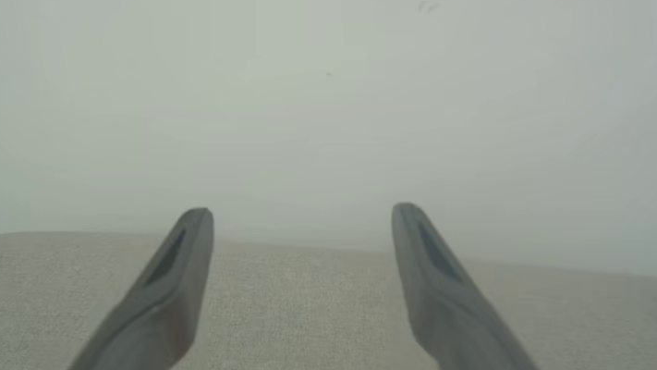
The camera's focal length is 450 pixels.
Prompt: How far does pixel (33,146) lie from the point of view of this shot? A rough figure will do.
Response: 61 cm.

Prompt: For pixel (148,17) and pixel (181,241), whose distance to the camera is larger?
Response: Pixel (148,17).

Prompt: Quick check: how far is pixel (181,241) from pixel (287,358)? A rough figure will do.
Response: 26 cm.

Prompt: Is pixel (55,251) nearer the camera than pixel (287,358), or is it the reverse?
Response: Pixel (287,358).

